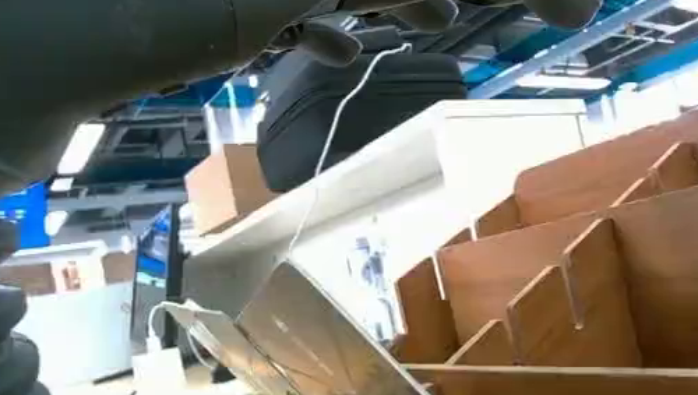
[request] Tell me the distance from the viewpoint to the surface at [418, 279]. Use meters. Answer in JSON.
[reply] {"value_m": 0.259}
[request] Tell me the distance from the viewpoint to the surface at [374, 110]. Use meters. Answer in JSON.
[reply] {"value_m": 0.695}
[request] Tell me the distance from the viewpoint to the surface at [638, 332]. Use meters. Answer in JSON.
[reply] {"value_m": 0.168}
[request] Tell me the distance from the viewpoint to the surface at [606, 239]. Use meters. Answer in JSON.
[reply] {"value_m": 0.169}
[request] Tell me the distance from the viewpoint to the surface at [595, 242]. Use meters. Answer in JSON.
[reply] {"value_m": 0.167}
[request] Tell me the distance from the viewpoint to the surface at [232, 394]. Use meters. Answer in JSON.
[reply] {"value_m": 0.651}
